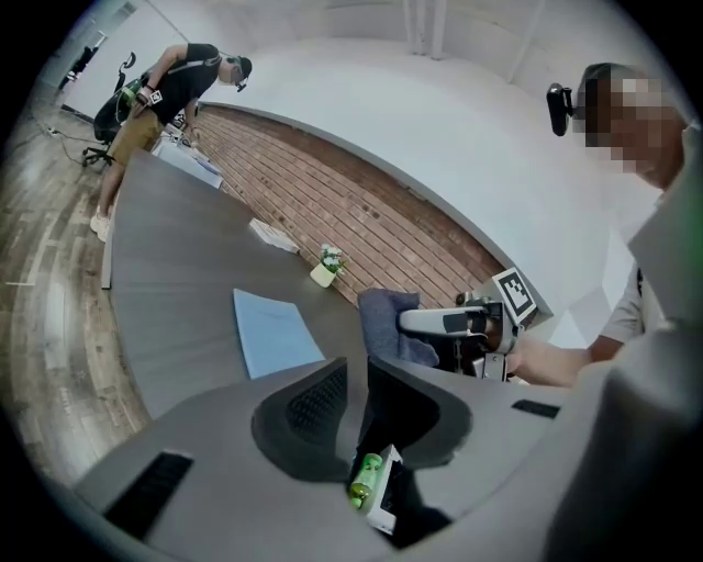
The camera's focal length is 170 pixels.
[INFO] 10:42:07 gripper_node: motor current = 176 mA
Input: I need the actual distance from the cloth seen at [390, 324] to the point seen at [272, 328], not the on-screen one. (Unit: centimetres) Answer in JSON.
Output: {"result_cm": 21.7}
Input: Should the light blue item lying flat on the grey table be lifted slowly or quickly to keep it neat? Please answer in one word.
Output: Slowly
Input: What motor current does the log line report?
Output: The log line reports a motor current of 176 mA.
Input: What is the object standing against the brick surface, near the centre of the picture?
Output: It is a small potted plant with white flowers.
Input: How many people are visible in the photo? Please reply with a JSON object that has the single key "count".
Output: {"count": 2}
